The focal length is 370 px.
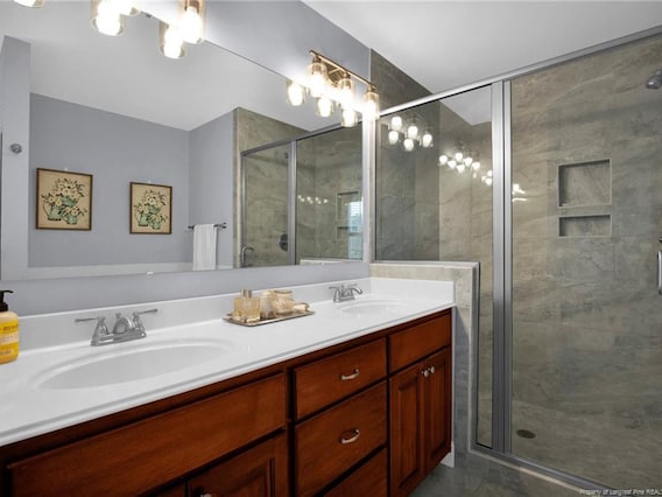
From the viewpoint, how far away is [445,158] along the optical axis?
2.54 metres

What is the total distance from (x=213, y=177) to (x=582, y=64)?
191 centimetres

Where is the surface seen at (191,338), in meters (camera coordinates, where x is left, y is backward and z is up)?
(0.45, -1.19, -0.29)

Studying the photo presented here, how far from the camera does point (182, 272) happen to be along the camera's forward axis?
55.5 inches

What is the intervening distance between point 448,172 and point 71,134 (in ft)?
6.94

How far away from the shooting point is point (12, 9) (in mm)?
1061

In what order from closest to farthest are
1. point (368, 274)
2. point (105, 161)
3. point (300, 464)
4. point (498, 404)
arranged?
point (300, 464) < point (105, 161) < point (498, 404) < point (368, 274)

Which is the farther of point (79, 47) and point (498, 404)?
point (498, 404)

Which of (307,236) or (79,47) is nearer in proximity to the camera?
(79,47)

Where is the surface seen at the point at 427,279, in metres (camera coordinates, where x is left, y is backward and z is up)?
(-0.54, -2.05, -0.17)

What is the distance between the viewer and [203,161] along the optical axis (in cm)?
147

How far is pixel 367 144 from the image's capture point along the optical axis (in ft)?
7.83

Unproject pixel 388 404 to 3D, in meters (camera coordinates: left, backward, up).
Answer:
(-0.22, -1.39, -0.59)

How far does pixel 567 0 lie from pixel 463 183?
1.08 m

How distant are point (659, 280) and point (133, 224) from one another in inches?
91.3

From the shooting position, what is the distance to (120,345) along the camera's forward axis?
43.3 inches

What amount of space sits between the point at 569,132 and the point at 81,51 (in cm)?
229

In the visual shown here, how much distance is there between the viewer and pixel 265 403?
948 mm

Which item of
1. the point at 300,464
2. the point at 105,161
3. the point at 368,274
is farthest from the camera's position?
the point at 368,274

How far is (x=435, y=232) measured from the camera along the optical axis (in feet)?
8.23

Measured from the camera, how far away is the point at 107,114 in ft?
4.05

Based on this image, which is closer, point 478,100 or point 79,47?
point 79,47

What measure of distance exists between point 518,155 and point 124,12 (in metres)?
1.86
